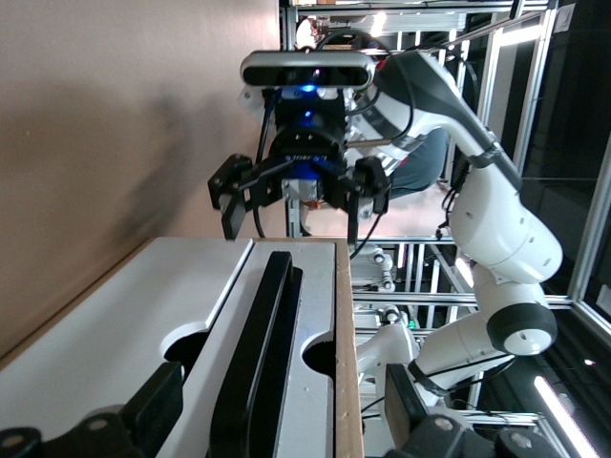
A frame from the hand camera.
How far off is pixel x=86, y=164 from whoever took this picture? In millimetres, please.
287 mm
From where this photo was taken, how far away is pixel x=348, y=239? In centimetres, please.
36 cm
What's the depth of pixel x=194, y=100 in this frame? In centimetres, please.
51 cm
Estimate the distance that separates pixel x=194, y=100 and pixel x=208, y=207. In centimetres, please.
16 cm
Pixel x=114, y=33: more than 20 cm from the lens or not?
yes
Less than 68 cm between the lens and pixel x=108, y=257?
yes
